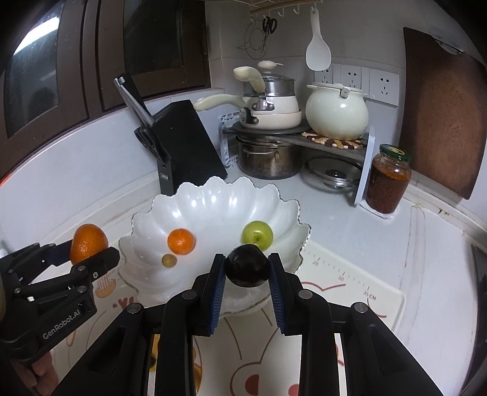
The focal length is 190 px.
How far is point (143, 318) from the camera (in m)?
0.061
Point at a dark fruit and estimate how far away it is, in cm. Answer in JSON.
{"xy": [247, 267], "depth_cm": 10.8}
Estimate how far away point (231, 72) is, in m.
0.486
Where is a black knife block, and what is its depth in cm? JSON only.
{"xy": [190, 158], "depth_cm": 40.2}
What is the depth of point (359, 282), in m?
0.237
